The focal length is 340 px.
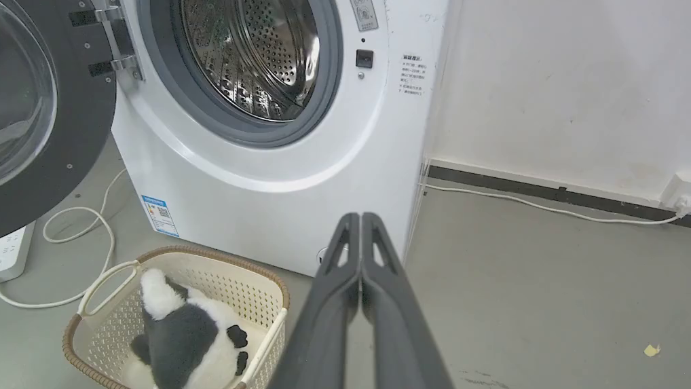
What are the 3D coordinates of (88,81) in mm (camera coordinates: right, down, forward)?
(-397, -174, 516)

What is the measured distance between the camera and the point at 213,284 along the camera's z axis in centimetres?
62.2

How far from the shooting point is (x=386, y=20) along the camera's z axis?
0.404 m

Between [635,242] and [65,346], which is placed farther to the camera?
[635,242]

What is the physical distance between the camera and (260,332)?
605 mm

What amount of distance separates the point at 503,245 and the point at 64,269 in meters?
1.052

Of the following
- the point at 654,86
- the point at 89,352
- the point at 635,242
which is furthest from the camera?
the point at 635,242

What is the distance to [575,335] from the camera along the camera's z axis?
63.3cm

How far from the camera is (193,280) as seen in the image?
24.64 inches

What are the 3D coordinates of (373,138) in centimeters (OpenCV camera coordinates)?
(4.0, -8.0, 47.4)

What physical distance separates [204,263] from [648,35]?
104.7 centimetres

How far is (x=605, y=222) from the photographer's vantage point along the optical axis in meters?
0.910

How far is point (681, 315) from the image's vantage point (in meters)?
0.661

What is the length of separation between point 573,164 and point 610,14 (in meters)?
0.376

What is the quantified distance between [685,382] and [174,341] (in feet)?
2.892

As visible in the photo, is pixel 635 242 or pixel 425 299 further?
pixel 635 242

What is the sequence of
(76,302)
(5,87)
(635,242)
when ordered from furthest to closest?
1. (635,242)
2. (76,302)
3. (5,87)

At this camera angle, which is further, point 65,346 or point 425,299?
point 425,299

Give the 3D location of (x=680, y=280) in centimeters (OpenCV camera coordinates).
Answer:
(79.6, 20.4, 73.7)

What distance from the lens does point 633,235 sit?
86.3 centimetres

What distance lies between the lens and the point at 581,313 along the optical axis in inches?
26.54

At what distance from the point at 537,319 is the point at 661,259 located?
0.434m

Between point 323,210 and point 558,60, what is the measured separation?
687 millimetres
